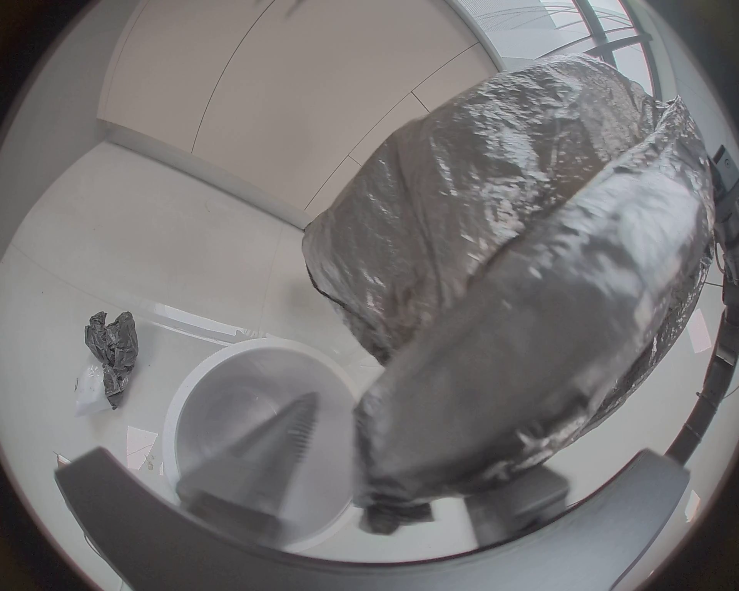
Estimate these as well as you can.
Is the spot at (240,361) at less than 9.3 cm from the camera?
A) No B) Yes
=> A) No
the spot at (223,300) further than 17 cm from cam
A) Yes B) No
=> A) Yes
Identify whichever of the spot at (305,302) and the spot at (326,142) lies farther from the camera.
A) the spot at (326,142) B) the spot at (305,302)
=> B) the spot at (305,302)
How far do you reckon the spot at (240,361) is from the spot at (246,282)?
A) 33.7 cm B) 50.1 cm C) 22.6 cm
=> A) 33.7 cm
